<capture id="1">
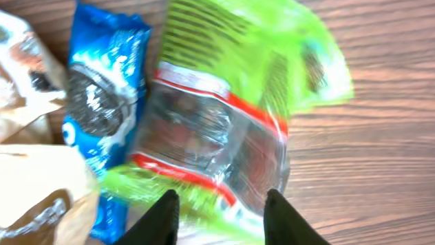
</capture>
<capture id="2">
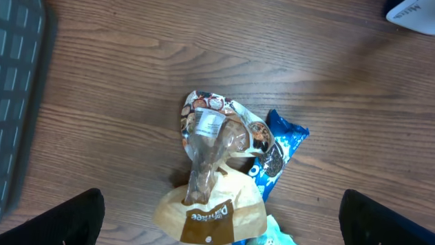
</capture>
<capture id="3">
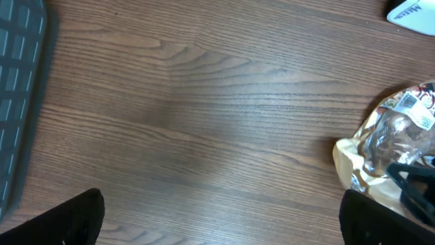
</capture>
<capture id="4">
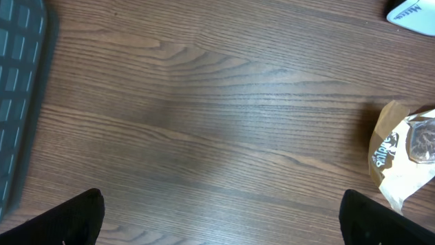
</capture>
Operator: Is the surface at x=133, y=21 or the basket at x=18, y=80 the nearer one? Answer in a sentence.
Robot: Checking the surface at x=133, y=21 against the basket at x=18, y=80, the one with less depth is the basket at x=18, y=80.
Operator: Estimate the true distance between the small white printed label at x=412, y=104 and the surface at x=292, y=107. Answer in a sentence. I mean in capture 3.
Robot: The straight-line distance between the small white printed label at x=412, y=104 and the surface at x=292, y=107 is 168 mm.
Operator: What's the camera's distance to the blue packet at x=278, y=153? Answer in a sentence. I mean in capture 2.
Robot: The blue packet at x=278, y=153 lies at roughly 296 mm from the camera.
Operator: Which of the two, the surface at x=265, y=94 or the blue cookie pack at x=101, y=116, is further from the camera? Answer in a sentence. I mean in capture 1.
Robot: For the surface at x=265, y=94 versus the blue cookie pack at x=101, y=116, the deeper object is the surface at x=265, y=94.
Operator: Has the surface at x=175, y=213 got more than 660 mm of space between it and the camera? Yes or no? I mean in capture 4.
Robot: No
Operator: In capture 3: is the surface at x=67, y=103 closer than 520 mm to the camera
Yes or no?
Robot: Yes
